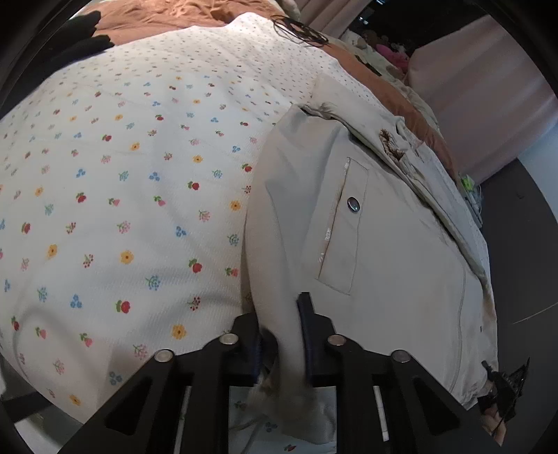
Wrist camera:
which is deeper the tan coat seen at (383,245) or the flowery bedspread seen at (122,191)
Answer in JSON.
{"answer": "tan coat"}
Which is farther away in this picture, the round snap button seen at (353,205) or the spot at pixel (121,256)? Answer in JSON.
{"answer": "round snap button seen at (353,205)"}
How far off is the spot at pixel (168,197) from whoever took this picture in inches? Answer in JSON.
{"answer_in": 4.3}
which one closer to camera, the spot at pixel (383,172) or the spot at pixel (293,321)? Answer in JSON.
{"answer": "spot at pixel (293,321)"}
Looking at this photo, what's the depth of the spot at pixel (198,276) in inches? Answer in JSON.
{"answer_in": 4.0}
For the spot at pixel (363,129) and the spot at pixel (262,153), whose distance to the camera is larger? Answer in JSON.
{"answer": "spot at pixel (363,129)"}
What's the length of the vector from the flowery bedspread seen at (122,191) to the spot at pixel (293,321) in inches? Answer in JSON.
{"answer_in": 4.5}
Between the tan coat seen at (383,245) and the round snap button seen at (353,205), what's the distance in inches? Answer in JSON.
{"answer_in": 1.8}
